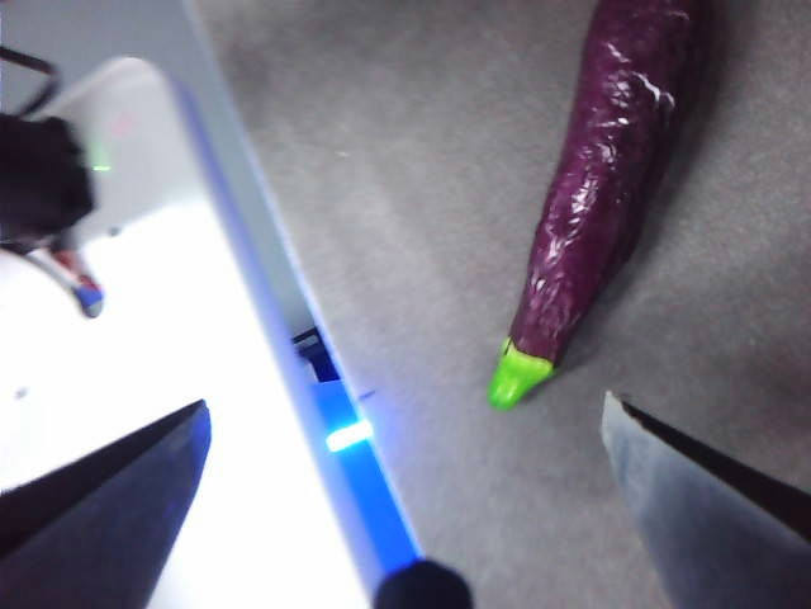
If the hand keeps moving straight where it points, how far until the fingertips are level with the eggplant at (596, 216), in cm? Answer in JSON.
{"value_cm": 9.1}
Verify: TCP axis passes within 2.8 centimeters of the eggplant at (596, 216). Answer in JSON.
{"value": false}
